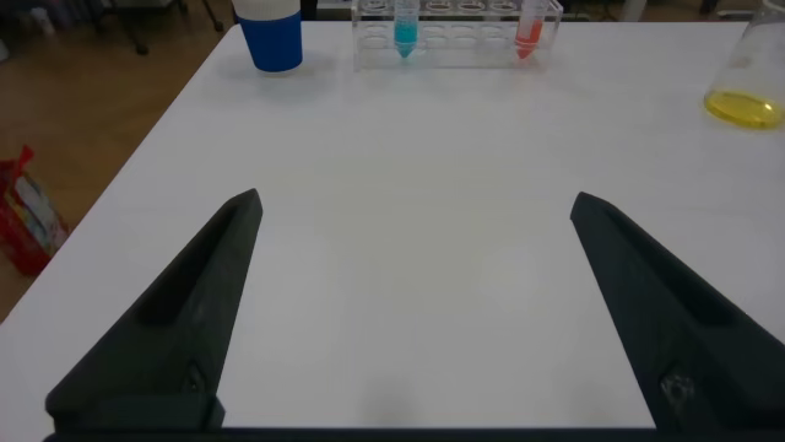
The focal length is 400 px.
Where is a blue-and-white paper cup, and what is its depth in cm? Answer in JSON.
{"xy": [268, 17], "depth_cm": 42.2}
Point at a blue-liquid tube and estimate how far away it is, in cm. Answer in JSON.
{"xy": [405, 28], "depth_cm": 45.5}
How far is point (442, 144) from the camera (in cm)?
38.3
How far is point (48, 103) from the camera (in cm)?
183.6
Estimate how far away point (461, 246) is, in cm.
29.4
